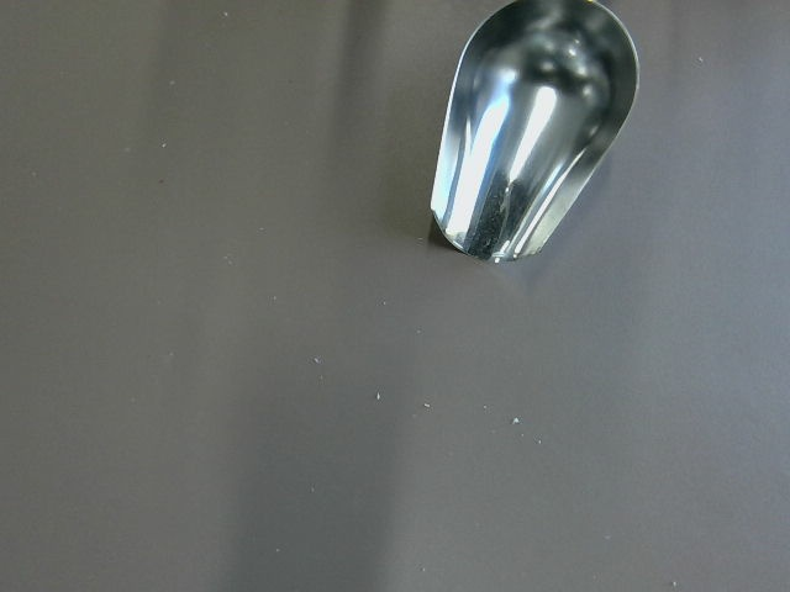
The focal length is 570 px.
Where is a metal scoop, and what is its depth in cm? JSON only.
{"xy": [547, 77], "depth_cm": 32.5}
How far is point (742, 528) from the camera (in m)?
0.31
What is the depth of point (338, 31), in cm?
36.3
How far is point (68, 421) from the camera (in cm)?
34.8
